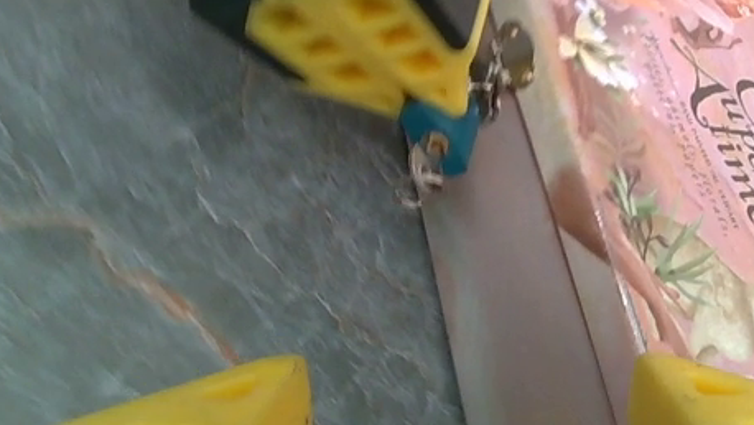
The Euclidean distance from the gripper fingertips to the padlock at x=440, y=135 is 0.09 m.
